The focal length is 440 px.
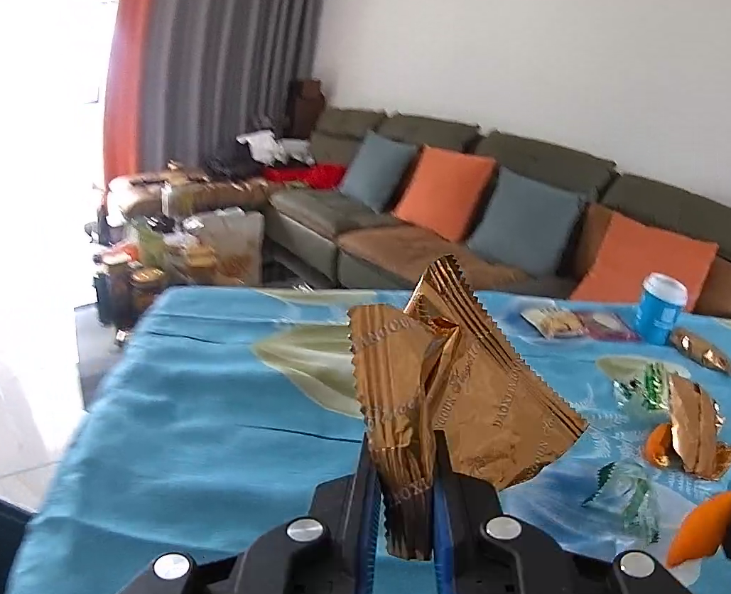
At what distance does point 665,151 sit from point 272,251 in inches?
80.18

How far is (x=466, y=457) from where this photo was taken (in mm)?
117

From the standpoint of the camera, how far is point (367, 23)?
2.986 meters

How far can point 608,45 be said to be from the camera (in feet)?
5.235

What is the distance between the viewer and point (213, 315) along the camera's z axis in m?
0.386

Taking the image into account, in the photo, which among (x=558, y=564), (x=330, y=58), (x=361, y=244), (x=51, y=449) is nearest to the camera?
(x=558, y=564)

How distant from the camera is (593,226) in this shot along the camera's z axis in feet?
4.939

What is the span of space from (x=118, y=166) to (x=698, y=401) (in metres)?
3.818

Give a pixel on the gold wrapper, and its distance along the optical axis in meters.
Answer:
[461,388], 0.125 meters

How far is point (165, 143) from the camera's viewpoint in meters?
3.280

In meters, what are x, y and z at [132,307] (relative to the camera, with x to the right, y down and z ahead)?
(-0.596, 0.015, 1.003)

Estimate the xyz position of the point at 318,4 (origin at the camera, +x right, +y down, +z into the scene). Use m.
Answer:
(-0.498, -2.772, 3.445)

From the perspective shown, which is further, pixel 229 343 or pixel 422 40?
pixel 422 40

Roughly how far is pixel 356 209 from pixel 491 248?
741 mm

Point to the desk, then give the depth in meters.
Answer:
[226,416], 0.267 meters

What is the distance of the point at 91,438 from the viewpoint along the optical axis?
22.3 centimetres

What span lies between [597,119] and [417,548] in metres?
2.165

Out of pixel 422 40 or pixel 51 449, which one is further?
pixel 422 40

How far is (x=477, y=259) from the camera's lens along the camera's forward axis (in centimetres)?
167.0
